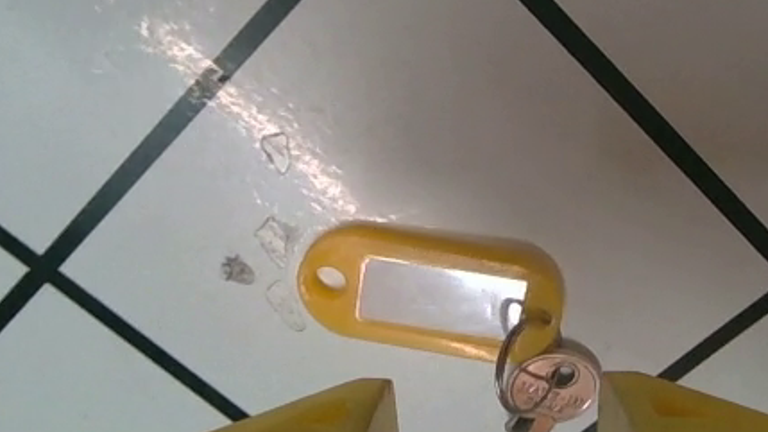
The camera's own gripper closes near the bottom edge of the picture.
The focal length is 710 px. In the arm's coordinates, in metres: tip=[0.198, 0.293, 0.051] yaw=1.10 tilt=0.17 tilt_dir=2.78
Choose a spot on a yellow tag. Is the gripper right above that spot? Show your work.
Yellow tag: pixel (426, 291)
Where the gripper would land: (497, 278)
Offset right in the image ≈ -0.013 m
Offset up in the image ≈ -0.002 m
Image right, in the arm's axes = (cos(yaw), sin(yaw)) = (cos(1.10), sin(1.10)) = (0.454, 0.891)
Image up, in the arm's axes = (-sin(yaw), cos(yaw)) = (-0.891, 0.454)
Move = offset right * image right + offset up * image up = -0.013 * (0.454, 0.891) + (-0.002) * (-0.891, 0.454) = (-0.004, -0.012) m
Target = tip + move = (0.198, 0.293) + (-0.004, -0.012) = (0.194, 0.281) m
Length of the move = sqrt((-0.004)^2 + (-0.012)^2) = 0.013 m
Lined up (within 0.02 m)? 0.013 < 0.02, so yes
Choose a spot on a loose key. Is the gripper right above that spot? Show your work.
Loose key: pixel (541, 386)
Where the gripper would land: (497, 278)
Offset right in the image ≈ 0.008 m
Offset up in the image ≈ -0.023 m
Image right, in the arm's axes = (cos(yaw), sin(yaw)) = (cos(1.10), sin(1.10)) = (0.454, 0.891)
Image up, in the arm's axes = (-sin(yaw), cos(yaw)) = (-0.891, 0.454)
Move = offset right * image right + offset up * image up = 0.008 * (0.454, 0.891) + (-0.023) * (-0.891, 0.454) = (0.024, -0.003) m
Target = tip + move = (0.198, 0.293) + (0.024, -0.003) = (0.222, 0.290) m
Length of the move = sqrt(0.024^2 + (-0.003)^2) = 0.024 m
Lined up (within 0.02 m)? 0.024 >= 0.02, so no
